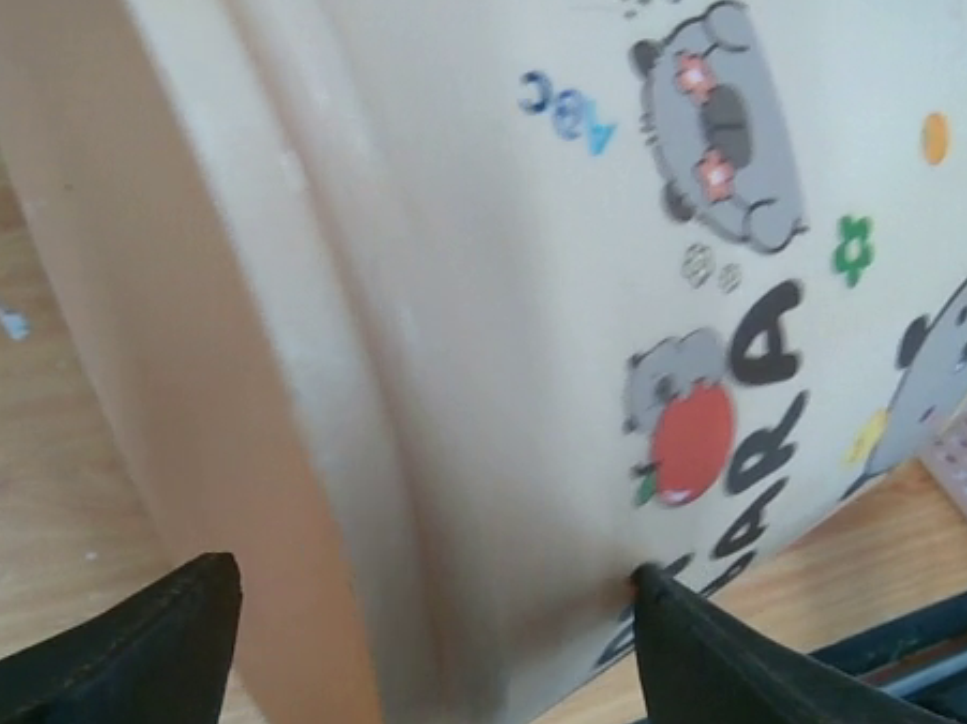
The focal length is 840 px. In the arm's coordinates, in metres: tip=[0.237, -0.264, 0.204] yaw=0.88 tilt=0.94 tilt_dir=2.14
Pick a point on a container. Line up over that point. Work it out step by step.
Container: at (597, 283)
Spot straight below the gripper: (433, 587)
Error right in the picture ≈ 0.010 m
Error up in the picture ≈ 0.047 m
Picture right, in the arm's axes = (cos(yaw), sin(yaw)) = (cos(0.88), sin(0.88)) = (0.637, 0.771)
Picture up, in the arm's axes = (-sin(yaw), cos(yaw)) = (-0.771, 0.637)
Move = error right × picture right + error up × picture up = 0.010 × (0.637, 0.771) + 0.047 × (-0.771, 0.637) = (-0.030, 0.038) m
New position = tip + move = (0.237, -0.264) + (-0.030, 0.038) = (0.207, -0.226) m
Distance to move = √((-0.030)² + 0.038²) = 0.048 m
Lined up before the move (within 0.02 m)? 0.048 ≥ 0.02, so no
